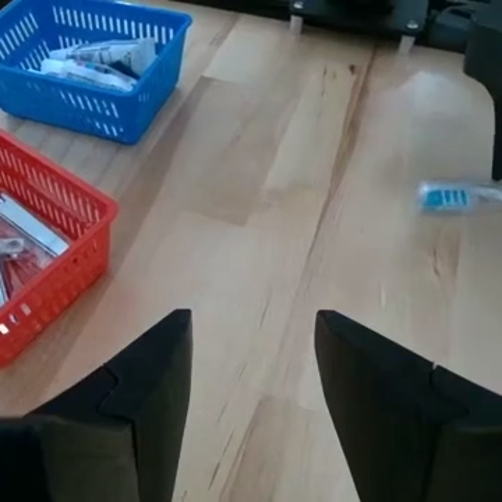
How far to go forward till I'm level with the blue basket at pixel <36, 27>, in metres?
For the fingertips to be even with the blue basket at pixel <36, 27>, the arm must advance 0.340 metres.

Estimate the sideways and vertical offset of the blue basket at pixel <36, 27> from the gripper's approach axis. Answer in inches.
The alignment correction needed for the blue basket at pixel <36, 27> in gripper coordinates is 6.6 inches left and 4.3 inches up.

